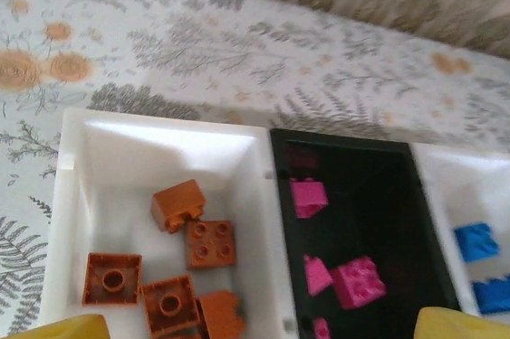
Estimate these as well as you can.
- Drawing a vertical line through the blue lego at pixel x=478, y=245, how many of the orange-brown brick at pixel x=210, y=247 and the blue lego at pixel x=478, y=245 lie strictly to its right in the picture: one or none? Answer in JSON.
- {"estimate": "none"}
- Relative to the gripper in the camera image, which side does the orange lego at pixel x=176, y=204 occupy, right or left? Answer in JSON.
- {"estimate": "left"}
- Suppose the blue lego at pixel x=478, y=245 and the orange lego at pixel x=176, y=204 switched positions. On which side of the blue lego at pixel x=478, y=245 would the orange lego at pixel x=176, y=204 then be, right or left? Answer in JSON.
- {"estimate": "right"}
